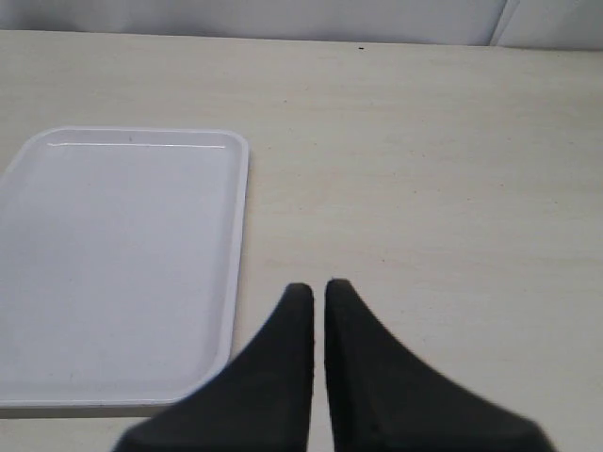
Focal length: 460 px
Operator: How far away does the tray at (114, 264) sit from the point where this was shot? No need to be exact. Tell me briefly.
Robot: Depth: 34 cm.
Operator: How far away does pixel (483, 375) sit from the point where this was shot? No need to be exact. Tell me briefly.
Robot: Depth: 29 cm.
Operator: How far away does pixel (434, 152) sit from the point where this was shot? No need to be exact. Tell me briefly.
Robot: Depth: 46 cm.
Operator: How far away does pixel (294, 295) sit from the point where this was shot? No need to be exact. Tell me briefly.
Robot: Depth: 11 cm.
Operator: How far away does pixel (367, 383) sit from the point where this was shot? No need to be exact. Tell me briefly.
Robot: Depth: 7 cm.
